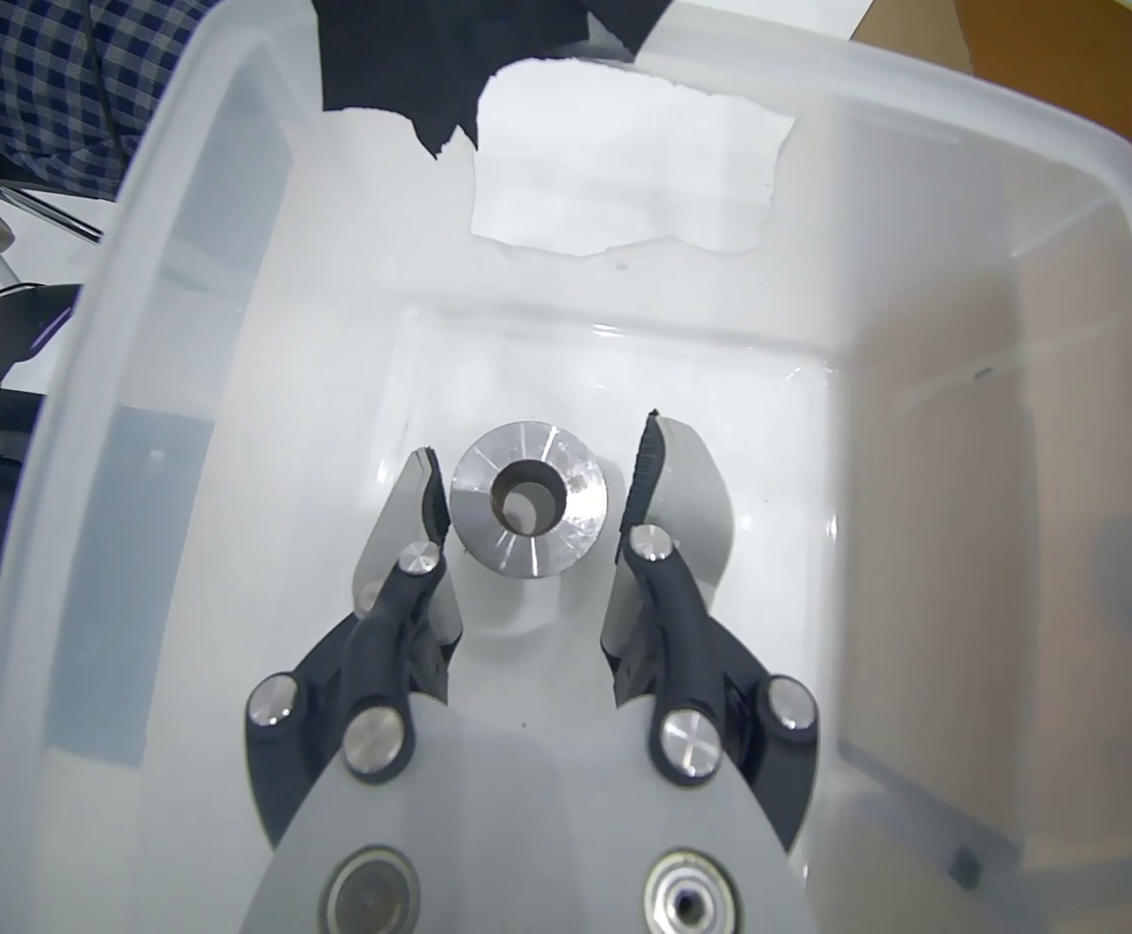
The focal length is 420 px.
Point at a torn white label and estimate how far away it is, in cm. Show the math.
Location: (618, 159)
Edges: (478, 143), (774, 182)
Span in the image = √((774 − 478)² + (182 − 143)²) = 299 px
True span ≈ 7.0 cm
Depth = focal length × true span / span in the image = 420 × 7.0 / 299 = 9.8 cm
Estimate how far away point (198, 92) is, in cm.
6.6
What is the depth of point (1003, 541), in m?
0.095
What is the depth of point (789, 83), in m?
0.074
